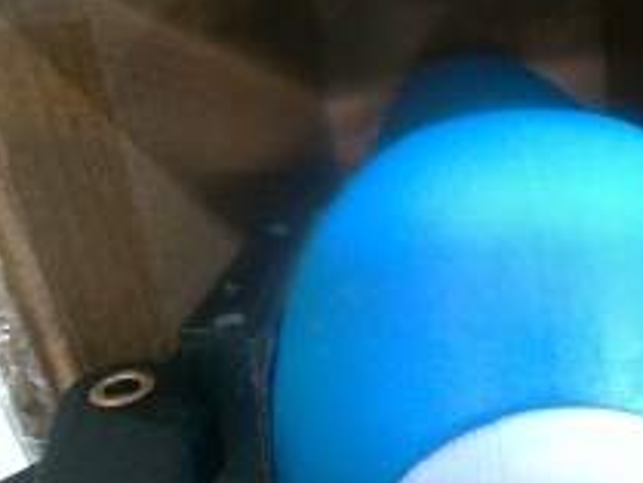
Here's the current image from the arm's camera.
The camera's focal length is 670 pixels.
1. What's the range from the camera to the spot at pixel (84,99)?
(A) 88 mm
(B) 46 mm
A
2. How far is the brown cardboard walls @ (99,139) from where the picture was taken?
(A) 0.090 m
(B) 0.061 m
A
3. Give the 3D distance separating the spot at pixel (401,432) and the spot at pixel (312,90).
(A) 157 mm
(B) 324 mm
A
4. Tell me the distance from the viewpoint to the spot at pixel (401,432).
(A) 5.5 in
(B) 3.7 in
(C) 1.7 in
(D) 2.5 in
D
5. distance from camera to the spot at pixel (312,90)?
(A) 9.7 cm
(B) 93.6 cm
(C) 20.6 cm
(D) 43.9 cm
C
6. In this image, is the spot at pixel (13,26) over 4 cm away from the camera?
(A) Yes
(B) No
A
